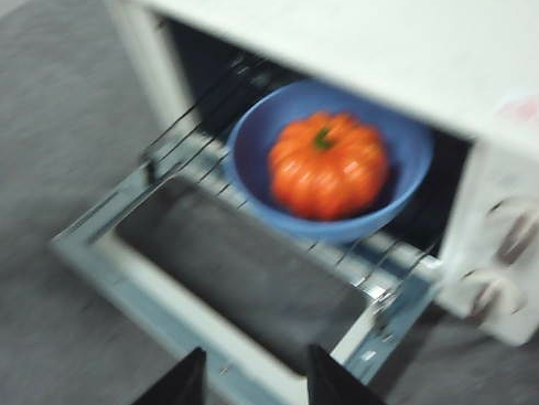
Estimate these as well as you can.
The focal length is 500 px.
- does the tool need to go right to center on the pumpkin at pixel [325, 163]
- yep
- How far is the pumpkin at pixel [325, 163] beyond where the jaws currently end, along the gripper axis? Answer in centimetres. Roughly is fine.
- 22 centimetres
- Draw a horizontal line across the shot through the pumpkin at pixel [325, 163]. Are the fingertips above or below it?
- below
